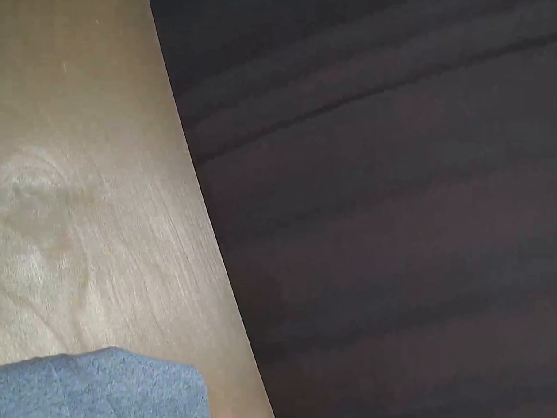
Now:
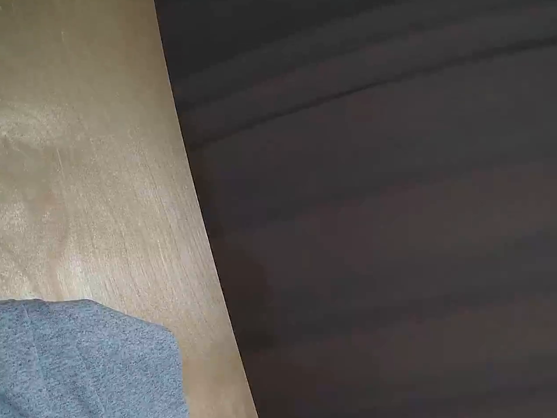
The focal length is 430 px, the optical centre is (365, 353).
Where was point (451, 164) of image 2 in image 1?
[458, 168]
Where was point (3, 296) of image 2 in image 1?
[28, 353]
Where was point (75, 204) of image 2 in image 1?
[92, 247]
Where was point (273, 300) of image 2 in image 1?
[285, 312]
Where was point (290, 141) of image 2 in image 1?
[295, 153]
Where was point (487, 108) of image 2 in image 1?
[492, 109]
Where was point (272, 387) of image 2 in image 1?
[288, 399]
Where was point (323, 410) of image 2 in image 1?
out of view
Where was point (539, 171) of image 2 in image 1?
[548, 170]
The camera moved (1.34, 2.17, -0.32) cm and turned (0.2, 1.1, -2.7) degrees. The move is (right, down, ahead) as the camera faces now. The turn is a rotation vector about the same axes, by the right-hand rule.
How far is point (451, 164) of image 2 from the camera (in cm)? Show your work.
In image 1: (458, 168)
Lens distortion: small
With the camera's turn undone = (458, 168) rotated by (-0.2, -1.1, 2.7) degrees = (458, 175)
Disparity in y = 175 - 164 = 11 px
Pixels from centre = 175 - 353 = -178 px
Depth = (focal length * move down - pixels from centre * move ahead) / disparity = (430 * 2.17 - (-178) * (-0.32)) / 11 = (933.1 - 56.96) / 11 = 876.14 / 11 = 79.6 cm
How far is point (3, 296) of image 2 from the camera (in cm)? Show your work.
In image 1: (28, 353)
Lens distortion: too large to triangulate
Depth: about 20.3 cm
